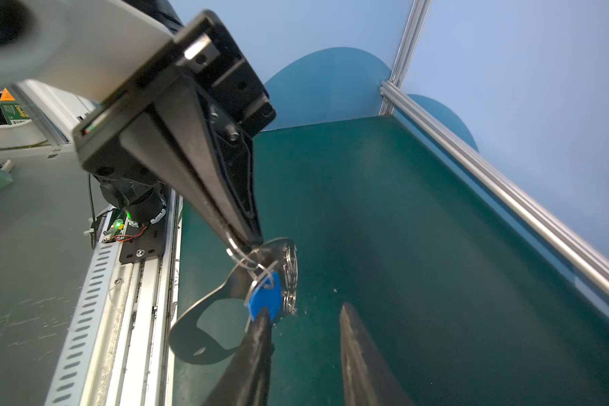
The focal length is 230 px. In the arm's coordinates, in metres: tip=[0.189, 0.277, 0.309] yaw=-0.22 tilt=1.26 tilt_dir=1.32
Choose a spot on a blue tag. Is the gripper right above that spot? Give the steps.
Blue tag: at (264, 298)
Where the gripper would land: (281, 395)
Offset right in the image ≈ -0.015 m
Offset up in the image ≈ 0.009 m
Image right, in the arm's axes = (cos(yaw), sin(yaw)) = (cos(-0.22), sin(-0.22)) = (0.976, -0.218)
Image up, in the arm's axes = (-sin(yaw), cos(yaw)) = (0.218, 0.976)
Move = offset right × image right + offset up × image up = -0.015 × (0.976, -0.218) + 0.009 × (0.218, 0.976) = (-0.013, 0.012) m
Target = tip + move = (0.189, 0.277) + (-0.013, 0.012) = (0.176, 0.289) m
Length of the move = √((-0.013)² + 0.012²) = 0.018 m
Lined up (within 0.02 m)? 0.018 < 0.02, so yes
